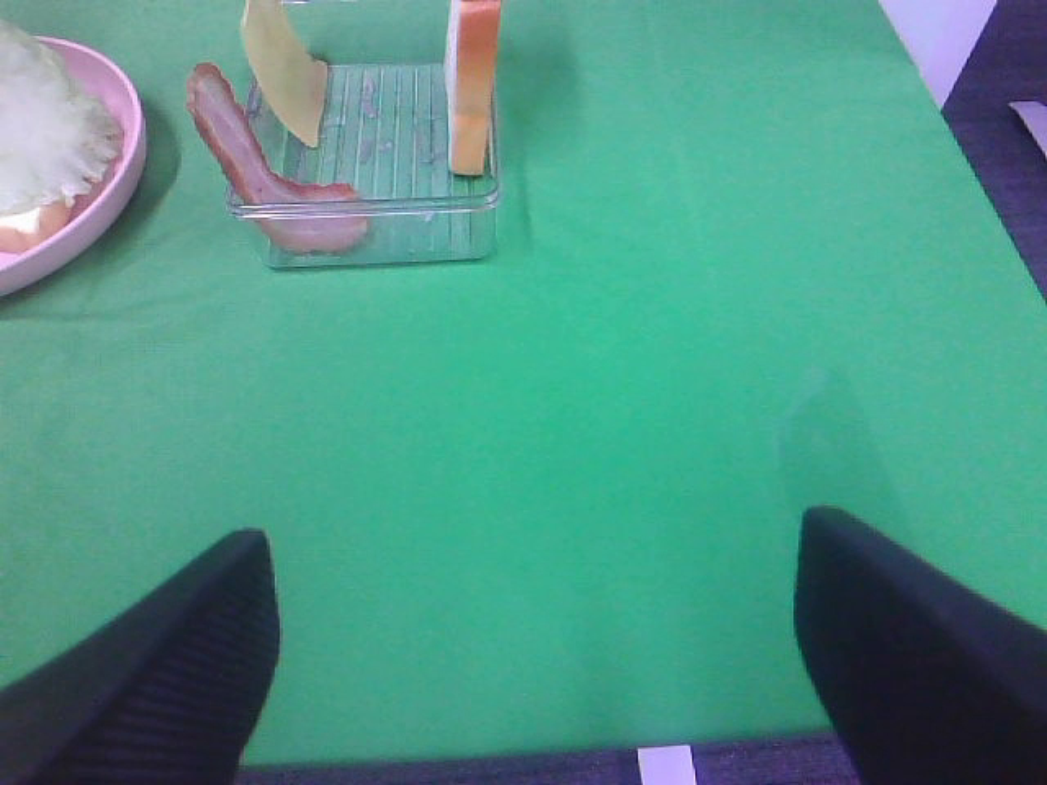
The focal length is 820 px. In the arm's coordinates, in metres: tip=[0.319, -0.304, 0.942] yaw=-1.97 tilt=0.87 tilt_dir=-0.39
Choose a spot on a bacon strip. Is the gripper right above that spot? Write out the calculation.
Bacon strip: pixel (220, 118)
Going straight down, the gripper lands at: (515, 722)
Offset right in the image ≈ -0.139 m
Offset up in the image ≈ 0.259 m
Image right, in the arm's axes = (cos(yaw), sin(yaw)) = (cos(-1.97), sin(-1.97)) = (-0.389, -0.921)
Image up, in the arm's axes = (-sin(yaw), cos(yaw)) = (0.921, -0.389)
Move = offset right × image right + offset up × image up = -0.139 × (-0.389, -0.921) + 0.259 × (0.921, -0.389) = (0.293, 0.027) m
Target = tip + move = (0.319, -0.304) + (0.293, 0.027) = (0.612, -0.277) m
Distance to move = √(0.293² + 0.027²) = 0.294 m
Lined up (within 0.02 m)? 0.294 ≥ 0.02, so no
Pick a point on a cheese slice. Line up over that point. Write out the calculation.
Cheese slice: pixel (470, 58)
Going straight down, the gripper lands at: (515, 722)
Offset right in the image ≈ -0.021 m
Offset up in the image ≈ 0.295 m
Image right, in the arm's axes = (cos(yaw), sin(yaw)) = (cos(-1.97), sin(-1.97)) = (-0.389, -0.921)
Image up, in the arm's axes = (-sin(yaw), cos(yaw)) = (0.921, -0.389)
Move = offset right × image right + offset up × image up = -0.021 × (-0.389, -0.921) + 0.295 × (0.921, -0.389) = (0.280, -0.095) m
Target = tip + move = (0.319, -0.304) + (0.280, -0.095) = (0.599, -0.399) m
Distance to move = √(0.280² + (-0.095)²) = 0.296 m
Already lined up (within 0.02 m)? 0.296 ≥ 0.02, so no
